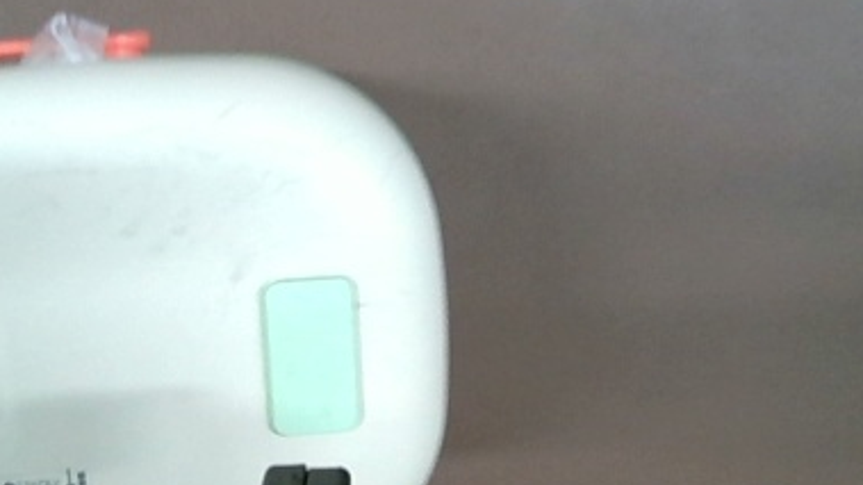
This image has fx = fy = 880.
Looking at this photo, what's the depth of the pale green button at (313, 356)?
22.4 cm or so.
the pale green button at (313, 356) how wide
My estimate is 2.5 cm.
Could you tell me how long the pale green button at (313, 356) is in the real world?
Around 4.1 cm long.
